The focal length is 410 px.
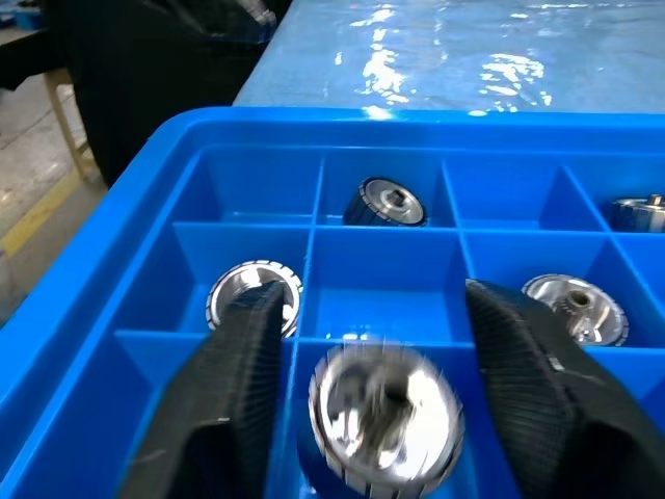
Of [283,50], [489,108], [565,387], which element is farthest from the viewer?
[283,50]

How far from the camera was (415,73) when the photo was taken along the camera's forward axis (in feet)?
1.207

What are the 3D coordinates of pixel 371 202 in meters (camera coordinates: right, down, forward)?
(0.019, -0.020, 0.177)

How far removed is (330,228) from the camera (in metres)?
0.155

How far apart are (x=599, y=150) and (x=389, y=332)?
0.123 metres

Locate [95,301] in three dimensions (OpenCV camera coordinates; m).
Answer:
(-0.066, 0.015, 0.117)

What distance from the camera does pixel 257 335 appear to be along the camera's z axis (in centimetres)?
8.1

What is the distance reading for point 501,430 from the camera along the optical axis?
0.276 feet

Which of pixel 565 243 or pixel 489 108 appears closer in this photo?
pixel 565 243

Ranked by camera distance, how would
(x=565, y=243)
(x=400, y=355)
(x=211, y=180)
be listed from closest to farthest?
(x=400, y=355) < (x=565, y=243) < (x=211, y=180)

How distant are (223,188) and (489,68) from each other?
302mm

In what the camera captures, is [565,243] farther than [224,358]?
Yes

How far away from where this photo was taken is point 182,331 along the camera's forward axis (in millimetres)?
159

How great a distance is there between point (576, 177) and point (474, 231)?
0.235 ft

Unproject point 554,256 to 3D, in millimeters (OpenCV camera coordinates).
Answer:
(87, 3, 157)

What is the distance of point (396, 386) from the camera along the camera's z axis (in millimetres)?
90

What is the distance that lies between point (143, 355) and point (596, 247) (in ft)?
0.535

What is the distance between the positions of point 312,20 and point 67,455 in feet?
1.757

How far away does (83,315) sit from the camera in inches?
4.41

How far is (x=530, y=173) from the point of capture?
0.187 m

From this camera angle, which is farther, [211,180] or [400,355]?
[211,180]

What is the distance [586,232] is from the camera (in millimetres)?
152

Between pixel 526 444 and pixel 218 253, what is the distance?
0.122m
